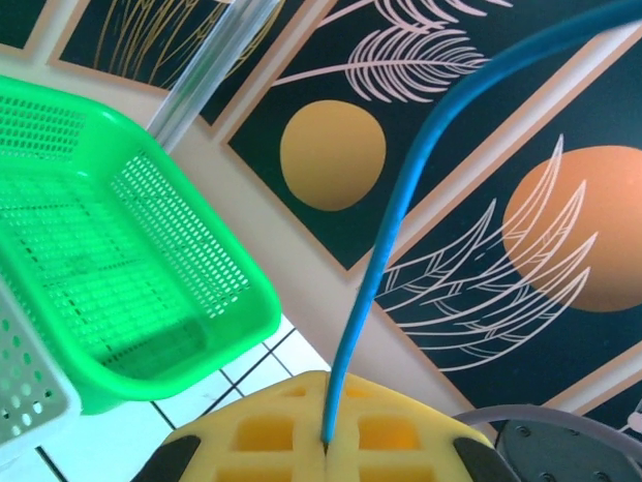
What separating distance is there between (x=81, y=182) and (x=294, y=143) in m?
0.32

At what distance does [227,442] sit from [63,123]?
556 millimetres

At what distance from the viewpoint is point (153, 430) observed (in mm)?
374

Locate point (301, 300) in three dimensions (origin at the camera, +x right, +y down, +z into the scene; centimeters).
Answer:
(-3.4, 10.4, 71.6)

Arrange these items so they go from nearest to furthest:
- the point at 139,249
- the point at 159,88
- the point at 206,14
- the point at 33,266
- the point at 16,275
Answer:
the point at 16,275
the point at 33,266
the point at 139,249
the point at 206,14
the point at 159,88

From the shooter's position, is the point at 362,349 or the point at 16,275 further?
the point at 362,349

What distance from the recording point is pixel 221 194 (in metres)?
0.74

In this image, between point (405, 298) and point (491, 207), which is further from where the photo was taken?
point (405, 298)

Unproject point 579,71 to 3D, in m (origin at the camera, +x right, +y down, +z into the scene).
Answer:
(0.342, -0.224, 0.537)

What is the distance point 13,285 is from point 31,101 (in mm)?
274

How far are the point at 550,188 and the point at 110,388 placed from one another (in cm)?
57.7

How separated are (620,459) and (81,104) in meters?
0.61

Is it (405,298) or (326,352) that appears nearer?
(405,298)

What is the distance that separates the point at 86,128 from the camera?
52.4 centimetres

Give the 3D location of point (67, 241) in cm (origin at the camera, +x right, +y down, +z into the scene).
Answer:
(-28.4, 0.1, 45.5)

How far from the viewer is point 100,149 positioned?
21.52 inches

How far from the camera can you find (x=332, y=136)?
0.66 meters

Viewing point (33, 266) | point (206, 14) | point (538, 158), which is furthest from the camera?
point (206, 14)

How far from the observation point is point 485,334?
627 millimetres

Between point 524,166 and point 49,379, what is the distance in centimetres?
59.5

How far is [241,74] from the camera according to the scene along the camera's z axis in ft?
2.27

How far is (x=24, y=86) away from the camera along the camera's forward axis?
1.440 feet

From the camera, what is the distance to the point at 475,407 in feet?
2.12
